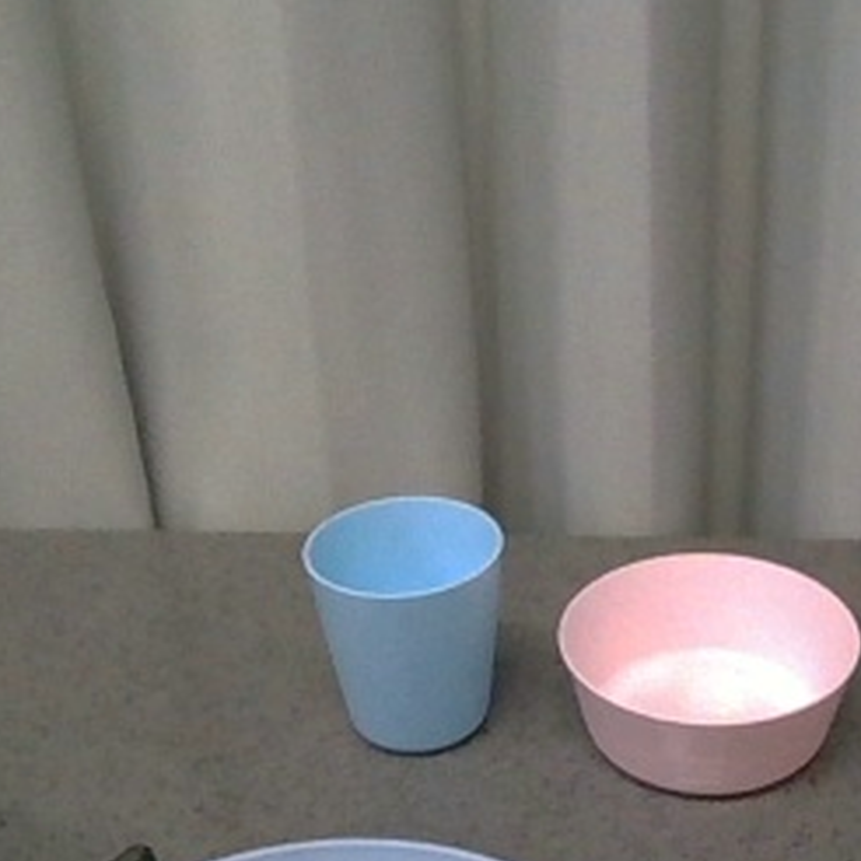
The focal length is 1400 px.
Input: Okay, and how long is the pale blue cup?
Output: 10.5 centimetres
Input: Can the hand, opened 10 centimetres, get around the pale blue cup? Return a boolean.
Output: True
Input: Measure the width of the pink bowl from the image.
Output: 11.4 centimetres
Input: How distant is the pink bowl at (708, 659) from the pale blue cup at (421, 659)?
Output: 14.1 centimetres
